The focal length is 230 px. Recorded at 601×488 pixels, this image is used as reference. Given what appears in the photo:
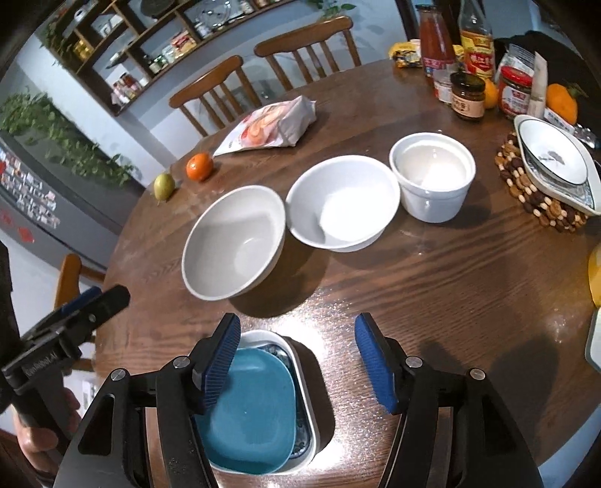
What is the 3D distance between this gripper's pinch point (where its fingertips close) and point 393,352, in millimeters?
60

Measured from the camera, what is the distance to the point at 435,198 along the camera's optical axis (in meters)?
0.17

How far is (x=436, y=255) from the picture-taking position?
201mm

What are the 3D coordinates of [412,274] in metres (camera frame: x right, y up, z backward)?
(0.110, -0.017, -0.204)

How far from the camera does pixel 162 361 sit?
0.28 metres

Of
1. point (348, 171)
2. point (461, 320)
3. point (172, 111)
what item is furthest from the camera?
point (172, 111)

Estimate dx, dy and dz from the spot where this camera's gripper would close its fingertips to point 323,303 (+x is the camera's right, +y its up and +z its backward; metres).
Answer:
(0.024, -0.010, -0.100)

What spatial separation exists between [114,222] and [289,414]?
142.2cm

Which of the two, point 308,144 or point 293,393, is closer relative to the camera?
point 293,393

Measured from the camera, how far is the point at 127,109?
0.92 meters

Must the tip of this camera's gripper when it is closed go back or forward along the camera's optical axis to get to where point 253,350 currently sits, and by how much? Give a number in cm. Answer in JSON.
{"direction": "forward", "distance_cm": 7.2}

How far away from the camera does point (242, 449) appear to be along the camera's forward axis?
17.2 centimetres

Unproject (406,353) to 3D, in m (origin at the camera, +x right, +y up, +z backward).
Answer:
(0.095, -0.084, -0.175)

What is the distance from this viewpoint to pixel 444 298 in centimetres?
18.1

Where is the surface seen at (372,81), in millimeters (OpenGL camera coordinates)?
(167, 399, -396)

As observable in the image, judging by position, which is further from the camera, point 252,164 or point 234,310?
point 252,164

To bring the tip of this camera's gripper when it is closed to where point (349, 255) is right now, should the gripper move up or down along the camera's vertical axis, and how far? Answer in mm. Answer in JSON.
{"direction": "up", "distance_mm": 38}

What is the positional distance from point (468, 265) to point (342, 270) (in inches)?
5.19

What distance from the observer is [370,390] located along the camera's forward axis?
17.3cm

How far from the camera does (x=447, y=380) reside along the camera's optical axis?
65mm

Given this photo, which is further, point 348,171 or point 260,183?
point 260,183

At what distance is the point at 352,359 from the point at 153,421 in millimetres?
322

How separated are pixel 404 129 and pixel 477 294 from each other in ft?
0.86

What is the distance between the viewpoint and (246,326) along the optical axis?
0.828ft

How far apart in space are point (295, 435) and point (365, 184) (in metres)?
0.26

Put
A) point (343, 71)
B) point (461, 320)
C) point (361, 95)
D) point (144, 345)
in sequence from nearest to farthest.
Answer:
point (461, 320), point (144, 345), point (361, 95), point (343, 71)

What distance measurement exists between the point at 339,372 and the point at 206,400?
0.15 meters
